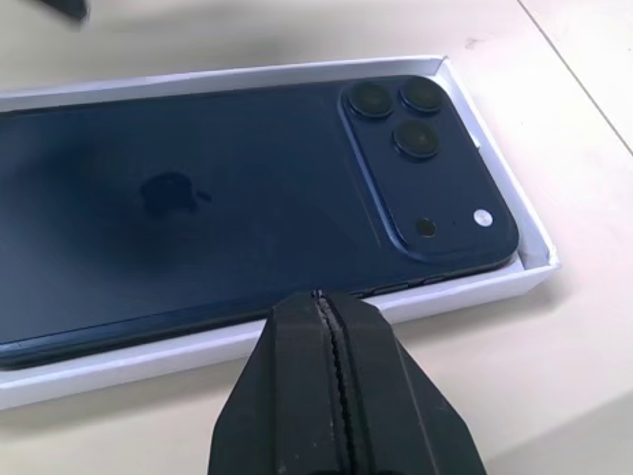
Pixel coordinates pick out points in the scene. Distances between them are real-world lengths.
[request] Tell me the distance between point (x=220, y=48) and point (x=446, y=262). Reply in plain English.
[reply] Somewhere around 4.8 in.
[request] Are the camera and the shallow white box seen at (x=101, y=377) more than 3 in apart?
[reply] Yes
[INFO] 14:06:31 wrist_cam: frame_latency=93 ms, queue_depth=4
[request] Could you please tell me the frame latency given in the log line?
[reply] The frame latency is 93 ms.
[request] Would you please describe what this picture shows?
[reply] A dark blue phone with an Apple logo lies face down in a shallow white box on a pale surface, with a black gripper in the foreground.
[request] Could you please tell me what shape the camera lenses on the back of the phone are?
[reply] They are round.
